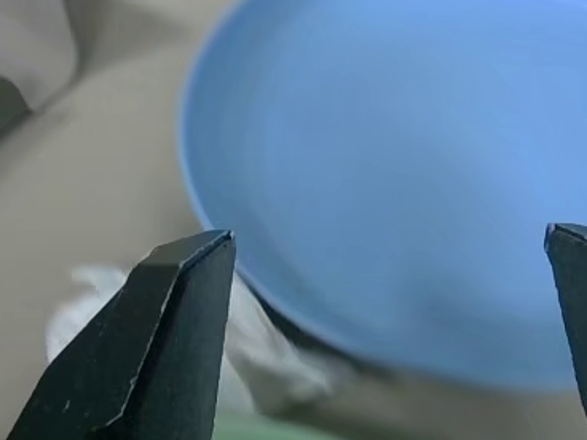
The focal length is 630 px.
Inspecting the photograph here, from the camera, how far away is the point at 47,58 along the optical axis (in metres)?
0.247

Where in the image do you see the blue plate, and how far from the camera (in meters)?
[503,136], 0.214 meters

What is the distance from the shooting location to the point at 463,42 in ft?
0.770

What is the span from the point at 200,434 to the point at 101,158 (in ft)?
0.509

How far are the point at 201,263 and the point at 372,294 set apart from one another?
0.322 ft

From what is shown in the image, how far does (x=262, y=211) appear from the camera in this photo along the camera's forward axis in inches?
7.56

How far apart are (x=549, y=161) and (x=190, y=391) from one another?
0.167 metres

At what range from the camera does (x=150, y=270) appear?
0.081 m

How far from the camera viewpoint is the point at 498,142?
213 millimetres

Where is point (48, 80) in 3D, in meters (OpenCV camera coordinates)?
(-0.094, -0.054, 0.241)

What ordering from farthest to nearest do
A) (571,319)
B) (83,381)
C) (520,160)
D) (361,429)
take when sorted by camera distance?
1. (520,160)
2. (361,429)
3. (571,319)
4. (83,381)

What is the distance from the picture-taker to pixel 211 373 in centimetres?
9.0

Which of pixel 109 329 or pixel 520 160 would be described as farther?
pixel 520 160

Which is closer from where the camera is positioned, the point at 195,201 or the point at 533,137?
the point at 195,201

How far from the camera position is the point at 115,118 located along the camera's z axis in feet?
0.752

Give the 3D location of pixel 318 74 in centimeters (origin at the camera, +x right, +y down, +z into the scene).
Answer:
(0.9, -5.3, 22.5)

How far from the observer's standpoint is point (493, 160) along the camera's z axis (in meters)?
0.209

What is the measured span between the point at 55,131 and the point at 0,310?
2.76 inches
